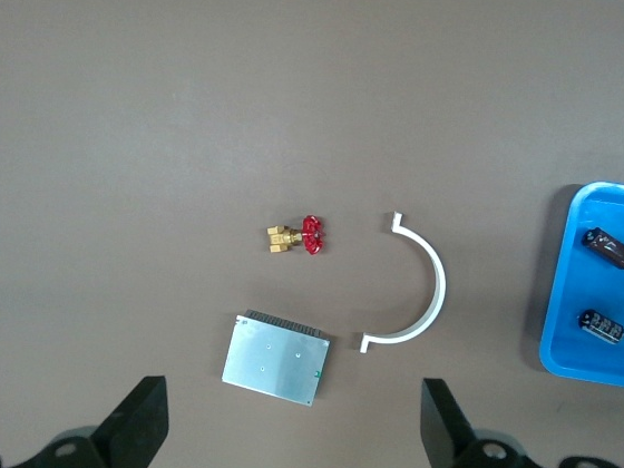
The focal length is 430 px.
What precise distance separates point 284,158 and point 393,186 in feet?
0.508

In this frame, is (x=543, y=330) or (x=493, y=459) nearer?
(x=493, y=459)

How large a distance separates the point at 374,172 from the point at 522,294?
0.874ft

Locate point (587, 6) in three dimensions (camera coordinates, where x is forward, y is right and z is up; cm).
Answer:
(54.9, 35.7, 29.5)

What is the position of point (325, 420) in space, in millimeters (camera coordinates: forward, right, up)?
(630, 21, -275)

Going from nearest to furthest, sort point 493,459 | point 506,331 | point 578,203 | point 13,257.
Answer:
point 493,459
point 578,203
point 506,331
point 13,257

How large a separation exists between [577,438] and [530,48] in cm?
54.8

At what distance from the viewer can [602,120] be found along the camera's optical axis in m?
0.561

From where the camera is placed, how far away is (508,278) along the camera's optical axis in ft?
1.936

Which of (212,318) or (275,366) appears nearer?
(275,366)

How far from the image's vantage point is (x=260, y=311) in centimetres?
62.2

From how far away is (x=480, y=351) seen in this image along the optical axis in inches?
23.74

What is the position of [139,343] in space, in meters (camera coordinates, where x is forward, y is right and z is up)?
(0.641, -0.255, -0.163)

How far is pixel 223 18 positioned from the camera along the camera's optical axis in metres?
0.586

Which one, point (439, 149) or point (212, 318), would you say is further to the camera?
point (212, 318)

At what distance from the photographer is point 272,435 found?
639 mm

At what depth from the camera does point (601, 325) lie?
0.559 meters

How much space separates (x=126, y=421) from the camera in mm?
120

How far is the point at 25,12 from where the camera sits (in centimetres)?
60.6

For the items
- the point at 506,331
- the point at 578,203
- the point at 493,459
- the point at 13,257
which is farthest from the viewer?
the point at 13,257

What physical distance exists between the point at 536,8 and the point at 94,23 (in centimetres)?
59.4

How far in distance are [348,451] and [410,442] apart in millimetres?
93

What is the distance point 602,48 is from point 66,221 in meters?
0.772
